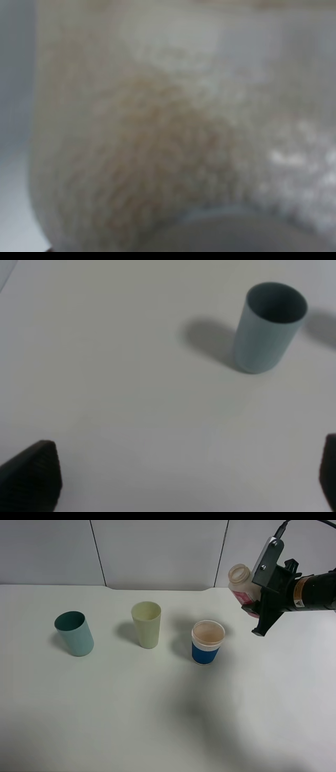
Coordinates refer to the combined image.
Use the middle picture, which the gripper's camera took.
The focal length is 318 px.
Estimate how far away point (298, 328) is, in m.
0.33
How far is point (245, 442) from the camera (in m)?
0.33
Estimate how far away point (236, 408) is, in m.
0.35
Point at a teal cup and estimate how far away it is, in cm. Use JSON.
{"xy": [268, 327], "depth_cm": 32.0}
